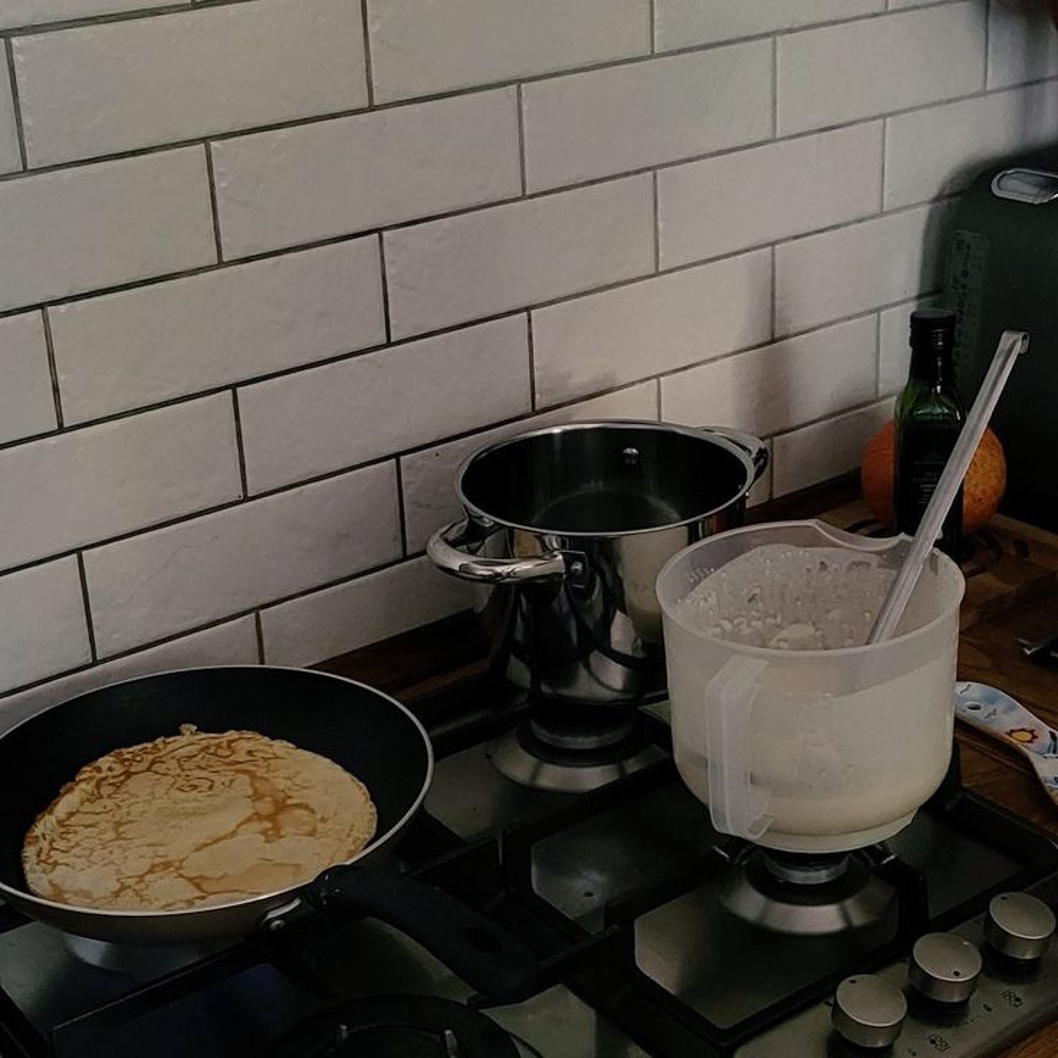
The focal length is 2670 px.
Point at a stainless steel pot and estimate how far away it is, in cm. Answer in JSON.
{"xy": [588, 546], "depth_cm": 199.4}
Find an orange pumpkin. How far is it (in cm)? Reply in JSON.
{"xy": [973, 485], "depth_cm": 234.6}
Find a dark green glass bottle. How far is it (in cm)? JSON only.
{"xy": [929, 424], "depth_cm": 230.1}
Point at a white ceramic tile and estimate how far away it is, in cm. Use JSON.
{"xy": [216, 327], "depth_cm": 206.0}
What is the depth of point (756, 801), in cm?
183.8
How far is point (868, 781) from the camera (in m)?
1.840
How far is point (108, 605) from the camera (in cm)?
206.9
